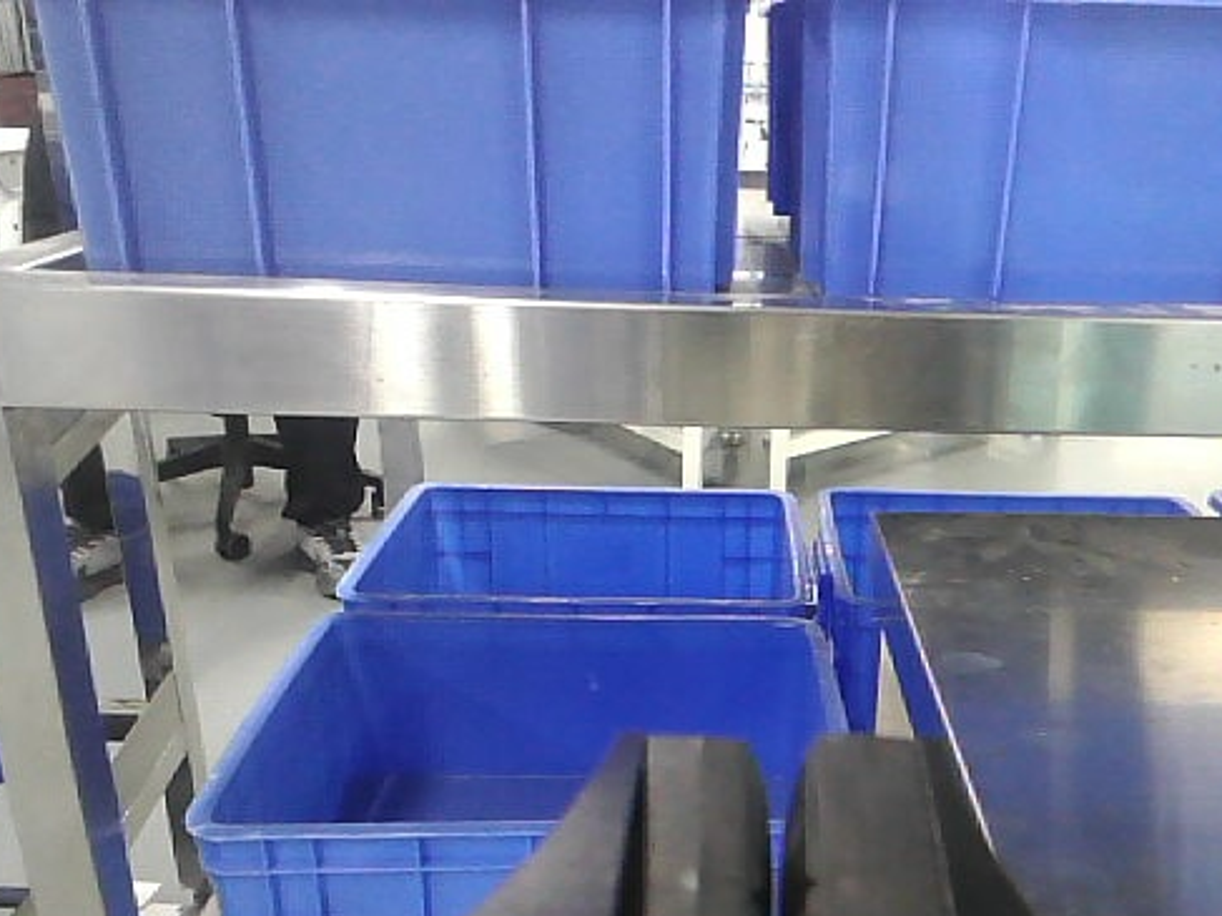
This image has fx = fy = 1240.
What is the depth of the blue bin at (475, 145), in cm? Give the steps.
Physical size ≈ 31.8 cm
Edge pixels: (66, 145), (736, 145)
Size in pixels = 736 - 66 = 670 px
Distance = focal length * physical size / size in pixels = 1240 * 31.8 / 670 = 58.9 cm
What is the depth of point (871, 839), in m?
0.098
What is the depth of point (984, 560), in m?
0.566
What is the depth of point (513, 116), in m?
0.591
